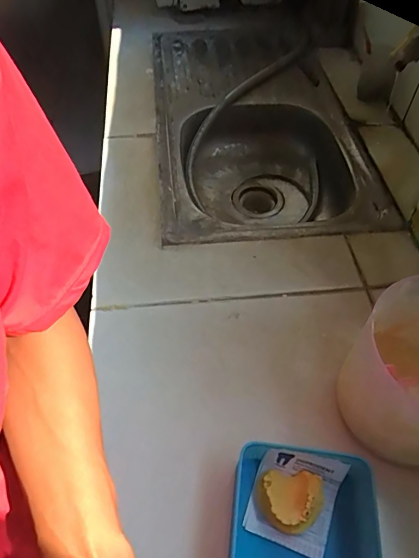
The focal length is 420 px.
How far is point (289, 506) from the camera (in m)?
0.408
